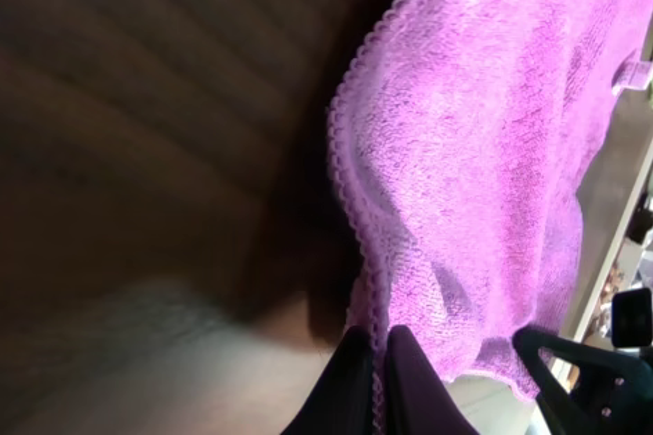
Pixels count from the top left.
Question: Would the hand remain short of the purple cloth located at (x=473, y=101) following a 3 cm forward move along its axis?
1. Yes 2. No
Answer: 1.

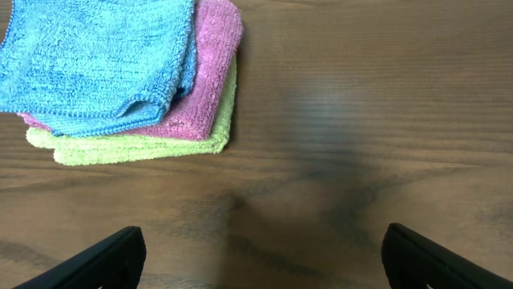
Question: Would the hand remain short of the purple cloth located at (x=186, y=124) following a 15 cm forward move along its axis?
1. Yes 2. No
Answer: 2.

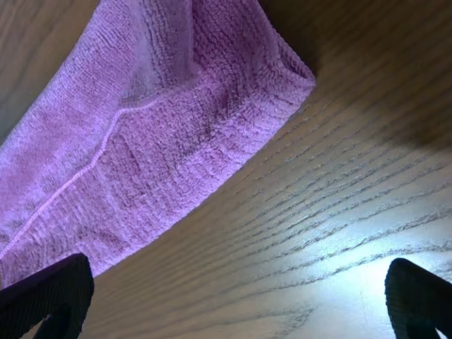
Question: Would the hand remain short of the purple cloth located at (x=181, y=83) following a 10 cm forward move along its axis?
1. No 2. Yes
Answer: 1.

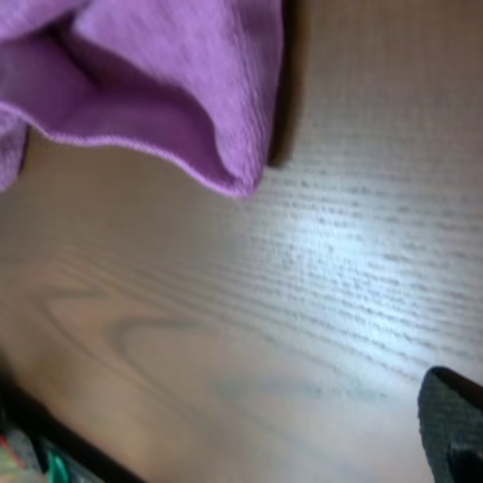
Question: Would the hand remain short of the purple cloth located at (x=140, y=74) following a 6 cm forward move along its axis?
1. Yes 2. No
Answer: 1.

